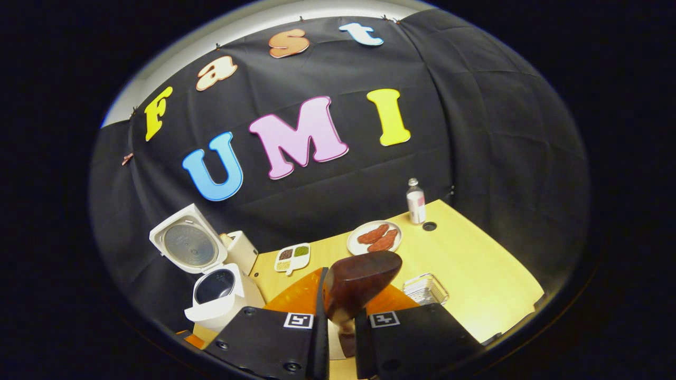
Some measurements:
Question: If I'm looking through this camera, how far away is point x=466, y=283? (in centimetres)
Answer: 27.4 centimetres

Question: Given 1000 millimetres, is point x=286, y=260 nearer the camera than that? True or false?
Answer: true

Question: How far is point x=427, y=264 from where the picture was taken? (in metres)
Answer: 0.397 metres

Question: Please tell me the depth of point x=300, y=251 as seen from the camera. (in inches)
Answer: 25.2 inches

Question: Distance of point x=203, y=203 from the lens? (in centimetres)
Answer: 62.5 centimetres

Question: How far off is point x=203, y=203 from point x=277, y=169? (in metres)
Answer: 0.440 metres

